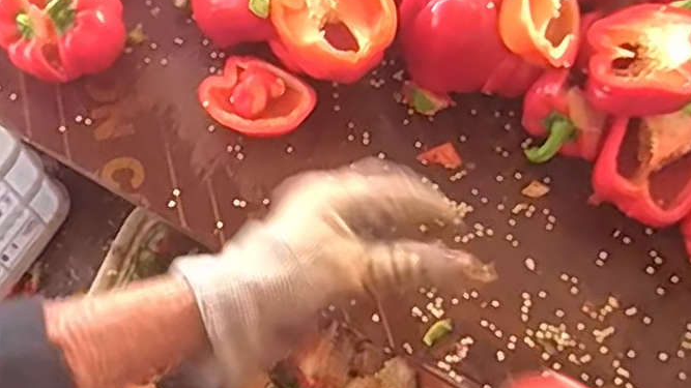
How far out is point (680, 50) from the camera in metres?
0.49

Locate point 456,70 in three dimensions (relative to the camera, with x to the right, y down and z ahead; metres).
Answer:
(0.086, -0.096, 0.538)

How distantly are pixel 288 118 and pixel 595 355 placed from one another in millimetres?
283

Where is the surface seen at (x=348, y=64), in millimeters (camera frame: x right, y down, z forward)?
(2, -95, 507)

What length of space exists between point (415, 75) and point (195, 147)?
0.608 ft

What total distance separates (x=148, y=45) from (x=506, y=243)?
330 mm

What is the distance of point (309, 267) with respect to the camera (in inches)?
13.29

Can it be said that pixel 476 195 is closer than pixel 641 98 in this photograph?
No

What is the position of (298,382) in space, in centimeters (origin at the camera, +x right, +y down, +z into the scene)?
(-4.3, 17.0, 63.1)

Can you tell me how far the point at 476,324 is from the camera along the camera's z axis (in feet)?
1.67

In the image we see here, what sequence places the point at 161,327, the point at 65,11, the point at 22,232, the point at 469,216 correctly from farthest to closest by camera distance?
the point at 22,232, the point at 469,216, the point at 65,11, the point at 161,327

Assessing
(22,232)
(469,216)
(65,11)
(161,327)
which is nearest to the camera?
(161,327)

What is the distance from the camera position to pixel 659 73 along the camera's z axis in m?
0.49

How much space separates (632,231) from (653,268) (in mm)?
31

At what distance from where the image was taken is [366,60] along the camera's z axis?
19.94 inches

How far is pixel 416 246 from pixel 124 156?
282 millimetres

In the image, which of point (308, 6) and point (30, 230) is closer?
point (308, 6)

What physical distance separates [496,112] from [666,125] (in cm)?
12.7

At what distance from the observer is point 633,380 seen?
504mm

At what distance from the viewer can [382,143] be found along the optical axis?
1.831 feet

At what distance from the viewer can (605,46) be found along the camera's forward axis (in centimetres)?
50.1

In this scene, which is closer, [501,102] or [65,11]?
[65,11]

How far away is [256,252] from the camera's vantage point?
348 millimetres
